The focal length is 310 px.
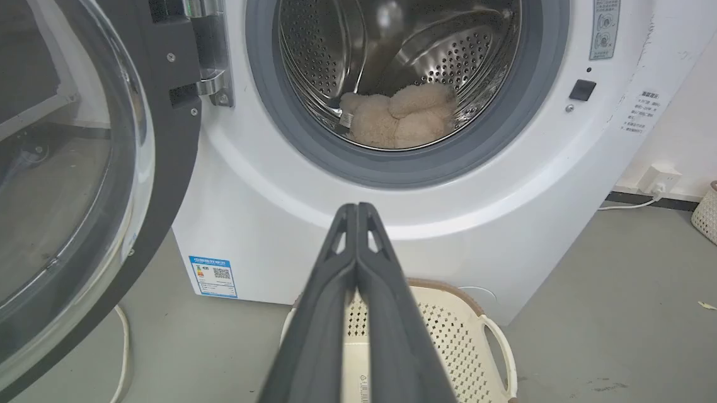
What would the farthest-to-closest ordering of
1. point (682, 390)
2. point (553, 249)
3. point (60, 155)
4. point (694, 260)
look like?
point (694, 260) → point (682, 390) → point (553, 249) → point (60, 155)

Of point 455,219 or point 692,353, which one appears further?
point 692,353

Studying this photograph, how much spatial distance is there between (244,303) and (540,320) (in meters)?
0.621

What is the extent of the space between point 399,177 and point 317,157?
4.47 inches

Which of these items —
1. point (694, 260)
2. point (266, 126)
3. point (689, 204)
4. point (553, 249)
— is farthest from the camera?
point (689, 204)

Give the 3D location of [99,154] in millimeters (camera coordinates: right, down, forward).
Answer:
(-213, -39, 250)

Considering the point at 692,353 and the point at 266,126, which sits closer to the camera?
the point at 266,126

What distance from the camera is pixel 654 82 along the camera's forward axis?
0.302 m

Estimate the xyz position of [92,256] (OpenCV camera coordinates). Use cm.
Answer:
(-20.0, 4.1, 23.0)

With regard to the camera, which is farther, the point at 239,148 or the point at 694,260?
the point at 694,260

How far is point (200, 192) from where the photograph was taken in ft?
1.407

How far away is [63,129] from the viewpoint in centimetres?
22.5

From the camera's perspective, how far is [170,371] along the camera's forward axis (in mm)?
505

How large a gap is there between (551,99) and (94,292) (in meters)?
0.461

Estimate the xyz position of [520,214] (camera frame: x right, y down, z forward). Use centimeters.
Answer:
(22.3, 1.8, 41.9)

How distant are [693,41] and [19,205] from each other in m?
0.623

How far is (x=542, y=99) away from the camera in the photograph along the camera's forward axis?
0.342 metres

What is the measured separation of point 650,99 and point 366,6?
52.3cm

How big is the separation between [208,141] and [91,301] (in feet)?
0.729

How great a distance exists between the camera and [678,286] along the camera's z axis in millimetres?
762

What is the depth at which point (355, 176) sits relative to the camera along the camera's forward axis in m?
0.422

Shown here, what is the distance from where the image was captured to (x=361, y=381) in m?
0.513

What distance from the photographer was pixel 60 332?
19.7 cm
